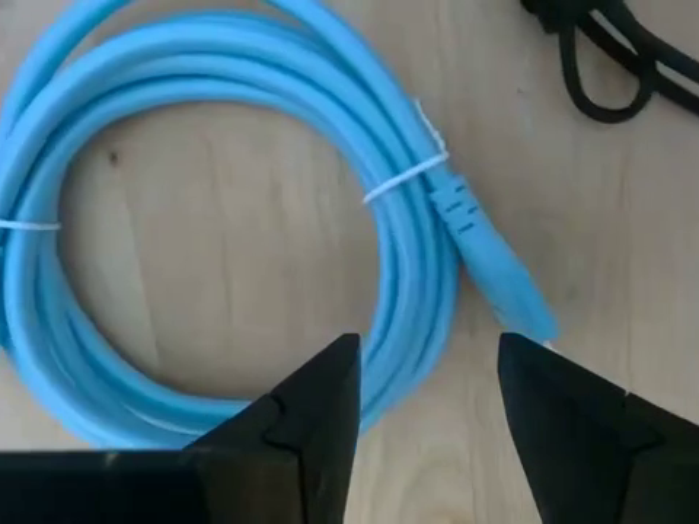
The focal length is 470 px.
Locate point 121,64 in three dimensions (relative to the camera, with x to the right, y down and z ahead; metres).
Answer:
(-0.055, -0.048, 0.119)

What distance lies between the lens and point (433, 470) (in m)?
0.146

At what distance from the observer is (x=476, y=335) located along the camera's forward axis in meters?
0.135

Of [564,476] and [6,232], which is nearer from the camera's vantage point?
[564,476]

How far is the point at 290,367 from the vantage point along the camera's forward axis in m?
0.146

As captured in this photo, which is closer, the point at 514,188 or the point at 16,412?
the point at 514,188

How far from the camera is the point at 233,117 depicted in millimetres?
133

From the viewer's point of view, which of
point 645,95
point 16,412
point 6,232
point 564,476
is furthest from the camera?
point 16,412

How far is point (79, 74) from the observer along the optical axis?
0.118m

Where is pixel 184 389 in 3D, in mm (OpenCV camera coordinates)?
(-52, 40, 152)

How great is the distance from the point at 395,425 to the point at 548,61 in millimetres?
112

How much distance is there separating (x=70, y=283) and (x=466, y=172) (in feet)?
0.406

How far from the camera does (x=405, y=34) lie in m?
0.121

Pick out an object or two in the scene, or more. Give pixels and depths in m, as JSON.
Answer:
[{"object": "coil", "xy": [206, 58], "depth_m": 0.117}]

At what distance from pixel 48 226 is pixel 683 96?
17.0 centimetres

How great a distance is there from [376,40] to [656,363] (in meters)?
0.119

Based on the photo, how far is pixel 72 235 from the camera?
0.147m

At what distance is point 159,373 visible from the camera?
153mm
